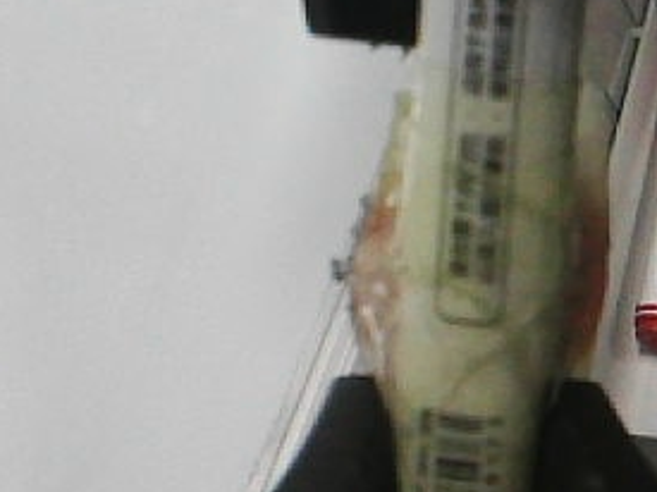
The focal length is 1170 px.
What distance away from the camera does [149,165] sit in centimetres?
22.8

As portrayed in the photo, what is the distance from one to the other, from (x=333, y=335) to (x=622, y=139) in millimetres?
216

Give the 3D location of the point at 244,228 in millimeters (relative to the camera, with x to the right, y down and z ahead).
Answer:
(-16, -4, 227)

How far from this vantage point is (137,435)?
0.209 meters

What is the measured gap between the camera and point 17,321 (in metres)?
0.212

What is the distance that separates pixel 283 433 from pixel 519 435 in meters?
0.108

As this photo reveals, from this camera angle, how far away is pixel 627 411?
0.362 metres

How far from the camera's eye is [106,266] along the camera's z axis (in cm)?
21.9

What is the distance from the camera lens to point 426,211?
0.103 meters

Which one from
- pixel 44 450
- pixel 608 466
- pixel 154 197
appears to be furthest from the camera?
pixel 154 197

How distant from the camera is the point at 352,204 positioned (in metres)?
0.234

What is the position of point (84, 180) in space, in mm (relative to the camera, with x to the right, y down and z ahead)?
(-45, -12, 225)

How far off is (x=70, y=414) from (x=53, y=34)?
74 millimetres

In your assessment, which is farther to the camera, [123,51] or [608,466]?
[123,51]

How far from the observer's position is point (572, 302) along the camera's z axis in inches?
4.40

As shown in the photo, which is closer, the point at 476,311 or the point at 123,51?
the point at 476,311

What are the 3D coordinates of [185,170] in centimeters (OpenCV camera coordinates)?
(-2.7, -1.5, 22.9)

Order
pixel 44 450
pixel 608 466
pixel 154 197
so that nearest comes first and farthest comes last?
1. pixel 608 466
2. pixel 44 450
3. pixel 154 197

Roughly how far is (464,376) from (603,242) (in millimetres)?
26

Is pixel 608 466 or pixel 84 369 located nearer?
pixel 608 466

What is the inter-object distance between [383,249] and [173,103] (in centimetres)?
13.0

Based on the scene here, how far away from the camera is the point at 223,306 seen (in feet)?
0.724
